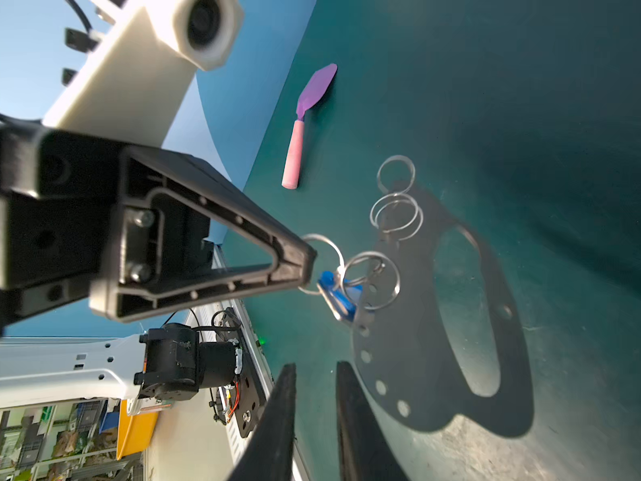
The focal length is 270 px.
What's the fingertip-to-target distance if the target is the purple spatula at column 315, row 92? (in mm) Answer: About 426 mm straight-line.
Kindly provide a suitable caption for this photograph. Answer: A robot workspace with a grey plate, metal rings and a purple tool on a dark green surface.
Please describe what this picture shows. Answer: The picture shows a dark green work surface holding a flat grey palette-shaped plate with cut-outs, several thin metal rings, a small blue item and a purple tool with a pink handle, with robotic equipment visible at the left and dark gripper fingers at the bottom edge.
